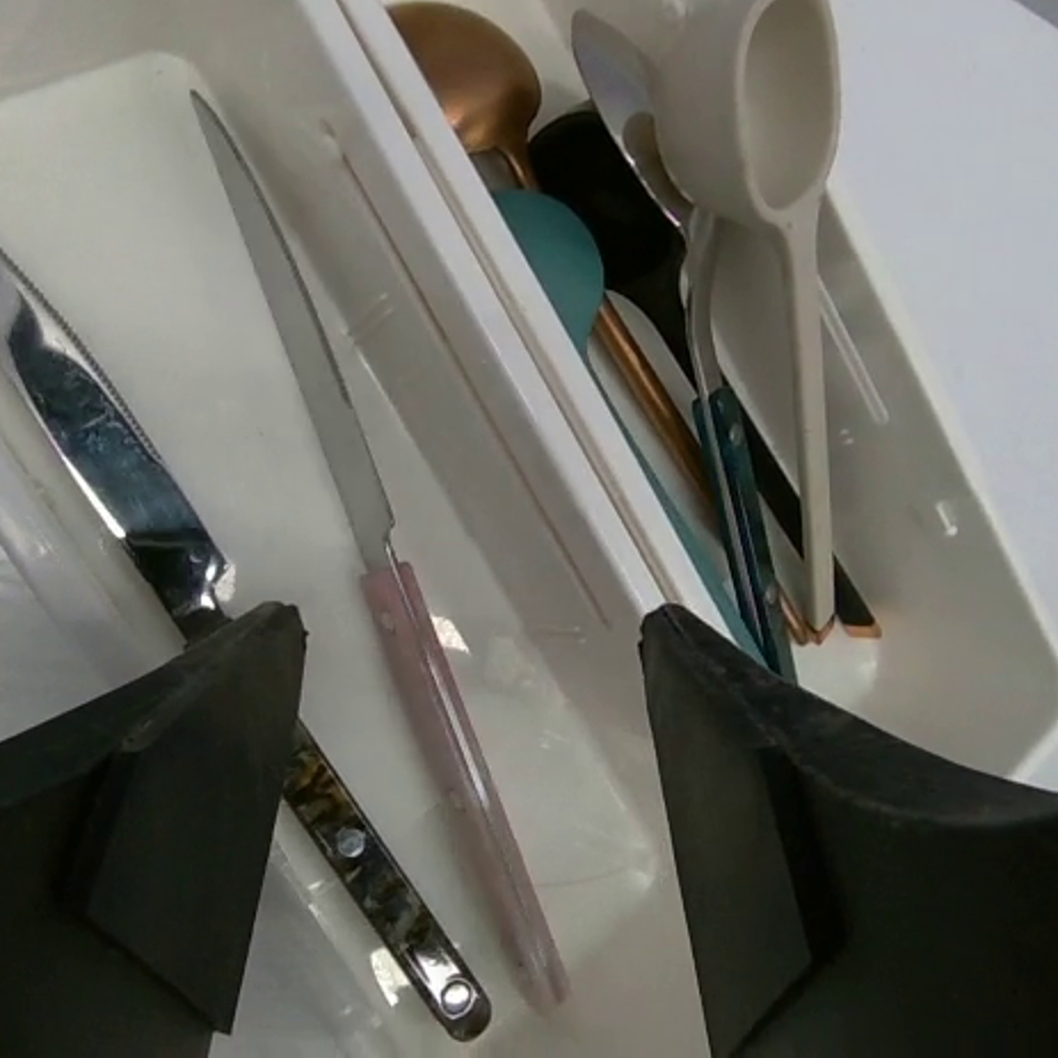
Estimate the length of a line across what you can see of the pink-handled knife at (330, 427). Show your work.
Physical span ≈ 23.3 cm
Edge pixels: (209, 105), (547, 1004)
Span in pixels = √((547 − 209)² + (1004 − 105)²) = 960 px
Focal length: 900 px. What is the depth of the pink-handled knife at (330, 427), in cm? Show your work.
Distance from the camera = focal length × physical span ÷ span in pixels = 900 × 23.3 ÷ 960 = 21.8 cm
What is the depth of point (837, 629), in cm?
27.4
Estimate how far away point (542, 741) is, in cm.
23.2
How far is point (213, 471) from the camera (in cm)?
20.4
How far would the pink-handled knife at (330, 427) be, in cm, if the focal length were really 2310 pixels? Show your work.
Distance from the camera = focal length × physical span ÷ span in pixels = 2310 × 23.3 ÷ 960 = 56.1 cm
